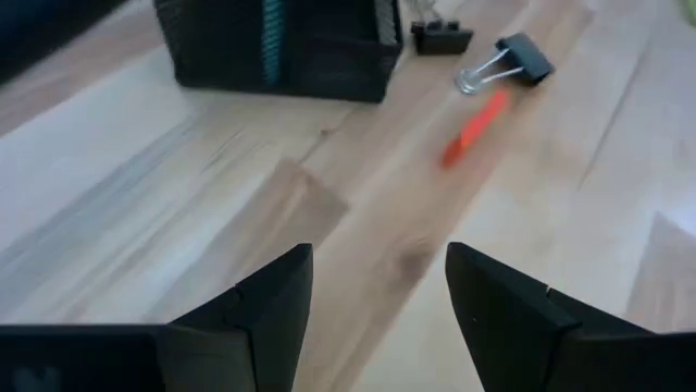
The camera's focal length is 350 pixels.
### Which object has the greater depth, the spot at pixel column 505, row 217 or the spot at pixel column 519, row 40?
The spot at pixel column 519, row 40

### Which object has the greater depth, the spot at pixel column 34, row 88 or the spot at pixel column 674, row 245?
The spot at pixel column 674, row 245

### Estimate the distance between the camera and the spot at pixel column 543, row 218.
18.0 cm

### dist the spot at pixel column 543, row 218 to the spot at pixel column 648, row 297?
6.2 cm

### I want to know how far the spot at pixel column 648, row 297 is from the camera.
17.2 cm

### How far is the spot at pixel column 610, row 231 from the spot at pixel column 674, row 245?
3.9 cm

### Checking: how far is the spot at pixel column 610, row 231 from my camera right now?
18.4 cm

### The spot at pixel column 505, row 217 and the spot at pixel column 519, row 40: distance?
11.7 cm

